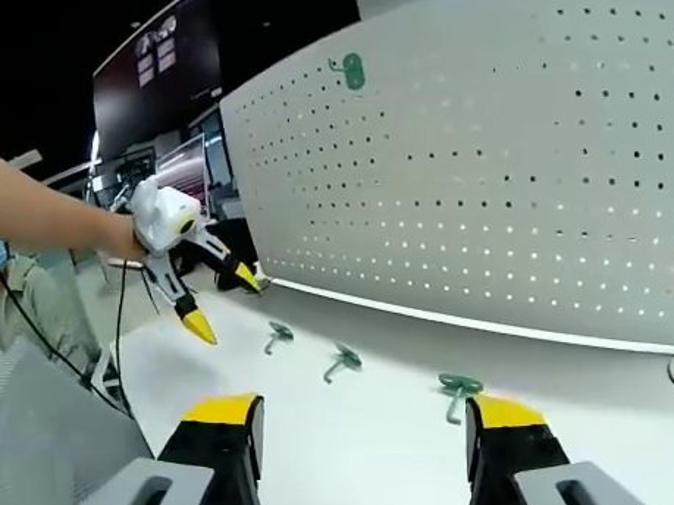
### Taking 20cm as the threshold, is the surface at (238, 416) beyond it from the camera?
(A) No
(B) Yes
A

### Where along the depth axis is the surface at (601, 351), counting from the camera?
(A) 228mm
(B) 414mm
A

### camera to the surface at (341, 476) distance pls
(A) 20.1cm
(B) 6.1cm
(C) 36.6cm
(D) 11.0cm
A

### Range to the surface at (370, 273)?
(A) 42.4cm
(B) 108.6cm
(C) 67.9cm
A

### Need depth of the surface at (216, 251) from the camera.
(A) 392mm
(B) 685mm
A

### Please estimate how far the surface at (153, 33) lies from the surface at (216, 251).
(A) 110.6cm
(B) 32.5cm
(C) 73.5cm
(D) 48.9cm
C

